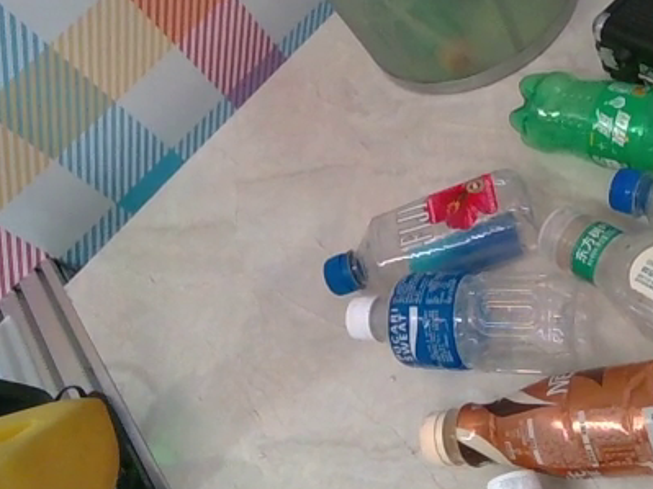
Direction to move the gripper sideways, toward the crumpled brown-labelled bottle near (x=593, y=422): right.
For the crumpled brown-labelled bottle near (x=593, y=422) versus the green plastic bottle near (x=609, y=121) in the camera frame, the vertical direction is down.
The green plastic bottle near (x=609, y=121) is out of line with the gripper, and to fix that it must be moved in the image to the left.
